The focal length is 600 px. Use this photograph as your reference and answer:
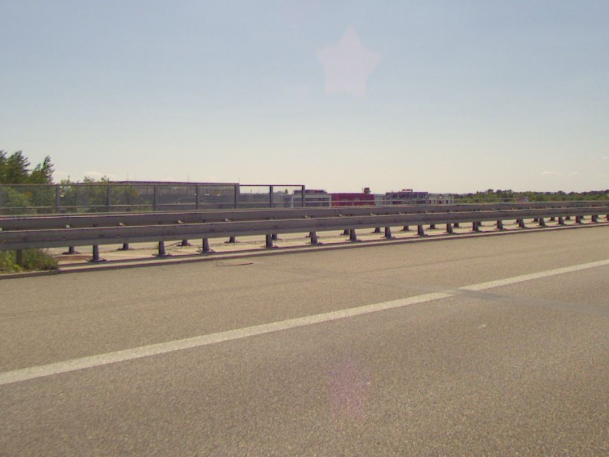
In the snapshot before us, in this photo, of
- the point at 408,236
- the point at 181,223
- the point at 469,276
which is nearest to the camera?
the point at 469,276

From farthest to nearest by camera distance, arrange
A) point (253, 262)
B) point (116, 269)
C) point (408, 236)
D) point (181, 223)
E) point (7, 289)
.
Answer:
point (408, 236) > point (181, 223) > point (253, 262) > point (116, 269) > point (7, 289)

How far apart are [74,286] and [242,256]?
3.99m

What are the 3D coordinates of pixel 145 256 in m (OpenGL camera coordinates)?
(-3.01, -0.50, -11.44)

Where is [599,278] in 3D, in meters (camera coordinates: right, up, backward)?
(4.52, -0.73, -9.31)

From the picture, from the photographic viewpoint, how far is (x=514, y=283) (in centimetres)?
901

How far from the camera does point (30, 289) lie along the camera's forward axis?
8331mm

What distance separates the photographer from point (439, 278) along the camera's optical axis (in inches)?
368

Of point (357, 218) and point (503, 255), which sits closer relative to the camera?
point (503, 255)

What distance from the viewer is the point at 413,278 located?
9351 millimetres

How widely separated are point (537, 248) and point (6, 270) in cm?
1086

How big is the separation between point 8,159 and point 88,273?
74.1 meters

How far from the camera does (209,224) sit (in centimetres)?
1243

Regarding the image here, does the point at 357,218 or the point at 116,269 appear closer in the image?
the point at 116,269

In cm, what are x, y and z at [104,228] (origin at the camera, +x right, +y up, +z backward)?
(-367, 0, -1106)

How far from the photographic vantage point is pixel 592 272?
10.00m

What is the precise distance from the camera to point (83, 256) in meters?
11.2

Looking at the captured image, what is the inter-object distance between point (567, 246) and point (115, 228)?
1011 cm

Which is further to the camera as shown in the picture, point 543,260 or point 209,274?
point 543,260

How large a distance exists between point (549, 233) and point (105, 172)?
2116 inches

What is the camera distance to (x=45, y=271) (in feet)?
32.4

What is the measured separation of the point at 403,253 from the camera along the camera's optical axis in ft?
41.3

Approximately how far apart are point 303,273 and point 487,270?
3.11 metres
